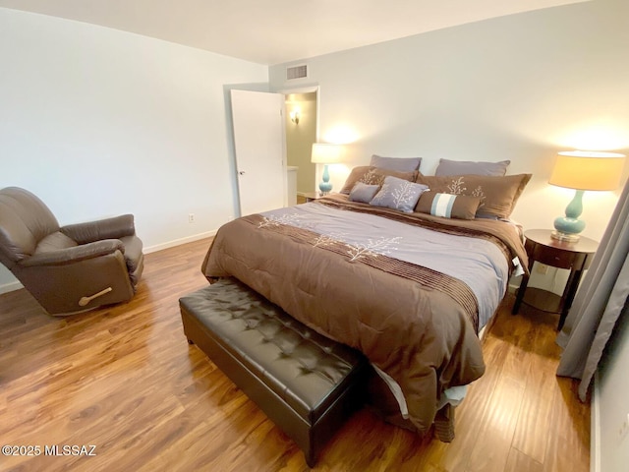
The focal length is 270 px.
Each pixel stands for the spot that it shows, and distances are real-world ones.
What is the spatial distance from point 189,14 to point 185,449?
312 cm

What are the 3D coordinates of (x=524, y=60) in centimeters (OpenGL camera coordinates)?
(175, 146, -224)

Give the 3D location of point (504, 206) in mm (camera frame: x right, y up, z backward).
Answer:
(1544, 235, -2186)

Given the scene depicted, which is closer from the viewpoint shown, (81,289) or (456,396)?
(456,396)

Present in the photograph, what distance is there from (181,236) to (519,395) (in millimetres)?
3740

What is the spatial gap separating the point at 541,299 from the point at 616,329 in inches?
31.9

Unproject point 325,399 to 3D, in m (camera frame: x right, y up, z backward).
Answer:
(0.05, -0.67, -1.11)

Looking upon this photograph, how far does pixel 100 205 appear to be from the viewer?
2900 millimetres

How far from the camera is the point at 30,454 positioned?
1.24 metres

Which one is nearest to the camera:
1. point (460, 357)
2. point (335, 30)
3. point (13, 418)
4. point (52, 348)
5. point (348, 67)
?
point (460, 357)

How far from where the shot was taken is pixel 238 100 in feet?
11.9

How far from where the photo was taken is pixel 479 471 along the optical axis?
1180 millimetres

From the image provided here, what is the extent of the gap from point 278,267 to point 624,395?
1676 mm

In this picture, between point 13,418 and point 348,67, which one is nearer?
point 13,418

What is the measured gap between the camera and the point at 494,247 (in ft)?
5.73

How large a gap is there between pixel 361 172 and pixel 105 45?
2.83 metres

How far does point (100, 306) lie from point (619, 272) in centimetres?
349

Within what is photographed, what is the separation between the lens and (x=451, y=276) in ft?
4.41

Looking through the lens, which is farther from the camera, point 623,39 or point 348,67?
point 348,67

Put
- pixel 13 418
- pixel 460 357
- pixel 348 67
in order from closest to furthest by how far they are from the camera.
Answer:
pixel 460 357, pixel 13 418, pixel 348 67

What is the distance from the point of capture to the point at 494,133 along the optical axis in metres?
2.47

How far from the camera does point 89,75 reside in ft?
8.49

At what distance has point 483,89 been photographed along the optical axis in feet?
8.12
